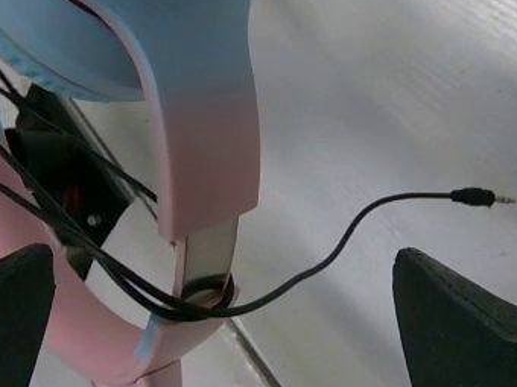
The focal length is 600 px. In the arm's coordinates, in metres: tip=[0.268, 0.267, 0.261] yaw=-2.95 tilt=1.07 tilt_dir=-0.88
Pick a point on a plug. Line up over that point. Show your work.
Plug: at (485, 196)
Where the gripper would land: (221, 257)
Gap right in the picture ≈ -0.021 m (measured in the arm's xy plane; from this camera angle, the point appears right of the landing spot)
Gap up in the picture ≈ 0.012 m
Picture right, in the arm's axes = (cos(yaw), sin(yaw)) = (cos(-2.95), sin(-2.95)) = (-0.982, -0.190)
Picture up, in the arm's axes = (-sin(yaw), cos(yaw)) = (0.190, -0.982)
Move = gap right × picture right + gap up × picture up = -0.021 × (-0.982, -0.190) + 0.012 × (0.190, -0.982) = (0.023, -0.008) m
Goal = tip + move = (0.268, 0.267) + (0.023, -0.008) = (0.291, 0.259) m
Length of the move = √(0.023² + (-0.008)²) = 0.024 m
Lined up already (within 0.02 m)? 0.024 ≥ 0.02, so no
